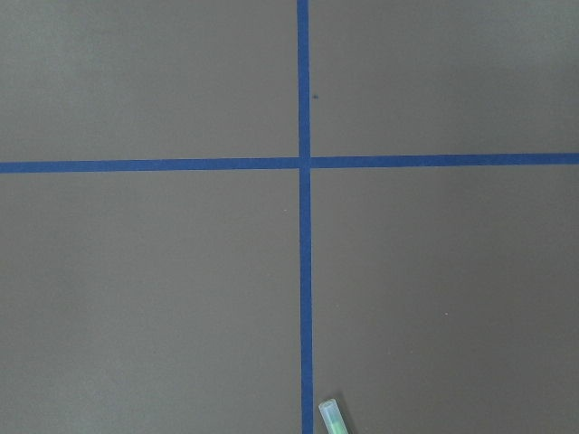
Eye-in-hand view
Input: Distance of the point at (x=338, y=56) from the lens? No need to be exact. Answer in a sentence.
Output: It's about 0.38 meters away.
Input: Tell me the distance from the camera to the point at (x=50, y=406). No need to be exact. Tell me briefly.
Output: About 0.38 meters.
Input: What's the depth of the point at (x=196, y=317) in this frame? No need to be exact. Tell me briefly.
Output: 0.37 meters or so.
Input: Quick check: how far is the point at (x=574, y=61) from the point at (x=439, y=42)? No need to be exact. Tell me briefly.
Output: 0.12 meters
Input: From the camera, how far is the point at (x=249, y=284)? No need to be exact. Answer in a sentence.
Output: That's 0.37 meters.
Input: Taking depth into account, what's the distance between the point at (x=338, y=56) and the point at (x=249, y=284)? No need to be exact. Tell me briefly.
Output: Approximately 0.22 meters.
Input: Would the point at (x=574, y=61) be more than 0.2 meters from the camera in this shot? Write 1 for yes and 0 for no.
Output: 1
Input: Would you say the point at (x=41, y=212) lies more than 0.76 meters from where the camera is? Write 1 for yes and 0 for no.
Output: 0
